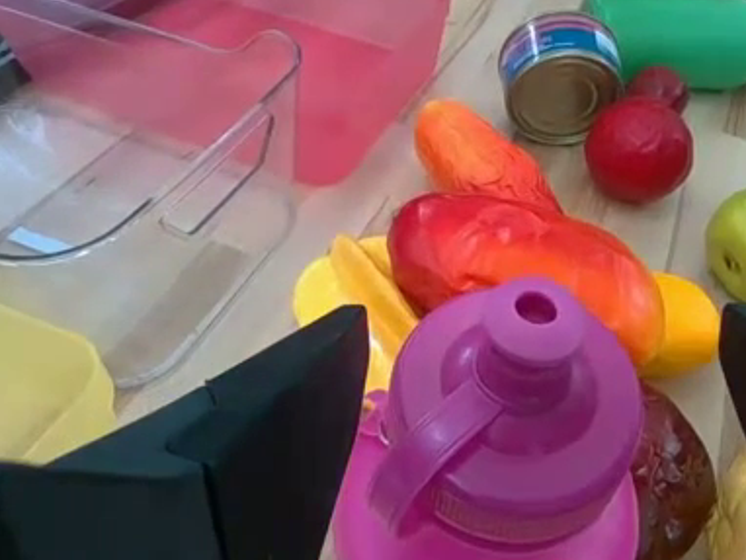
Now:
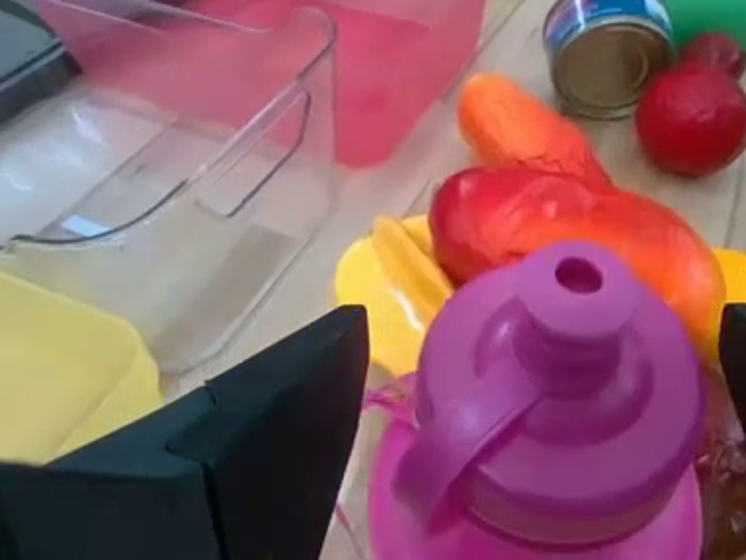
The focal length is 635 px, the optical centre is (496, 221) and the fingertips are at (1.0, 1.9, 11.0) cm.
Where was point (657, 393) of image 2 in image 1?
[601, 409]
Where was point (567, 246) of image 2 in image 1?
[525, 280]
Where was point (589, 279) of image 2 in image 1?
[545, 310]
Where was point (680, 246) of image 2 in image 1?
[624, 273]
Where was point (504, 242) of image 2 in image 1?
[461, 266]
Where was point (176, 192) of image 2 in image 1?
[141, 210]
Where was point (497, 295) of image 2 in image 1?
[462, 322]
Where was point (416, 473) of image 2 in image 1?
[389, 481]
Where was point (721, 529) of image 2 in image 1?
[657, 536]
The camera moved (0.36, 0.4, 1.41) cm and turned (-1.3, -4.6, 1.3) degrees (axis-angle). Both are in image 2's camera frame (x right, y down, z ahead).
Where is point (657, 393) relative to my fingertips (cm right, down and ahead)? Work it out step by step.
In image 1: (601, 409)
Lens distortion: small
Corrected for the turn = (601, 409) rotated by (1.3, 4.6, -1.3) degrees = (657, 393)
Shift in x = 657 − 657 = 0 px, too small to triangulate
Depth by eye ≈ 9.5 cm
Right of the camera = (x − centre x) × depth / focal length = (657 − 496) × 9.5 / 635 = 2.4 cm
Down from the camera = (y − centre y) × depth / focal length = (393 − 221) × 9.5 / 635 = 2.6 cm
From the fingertips = (right, down, depth) − fingertips = (2.4, 2.6, 9.5) − (1.0, 1.9, 11.0) = (1.4, 0.7, -1.5) cm
If I closed now, would that point be between the fingertips? yes
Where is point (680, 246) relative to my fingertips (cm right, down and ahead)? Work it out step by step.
In image 1: (624, 273)
Lens distortion: small, but the point shifts too little to triangulate reliably
Depth by eye ≈ 23.3 cm
Right of the camera = (x − centre x) × depth / focal length = (680 − 496) × 23.3 / 635 = 6.8 cm
Down from the camera = (y − centre y) × depth / focal length = (246 − 221) × 23.3 / 635 = 0.9 cm
From the fingertips = (right, down, depth) − fingertips = (6.8, 0.9, 23.3) − (1.0, 1.9, 11.0) = (5.8, -1.0, 12.3) cm
If I closed now, would that point be between the fingertips? no
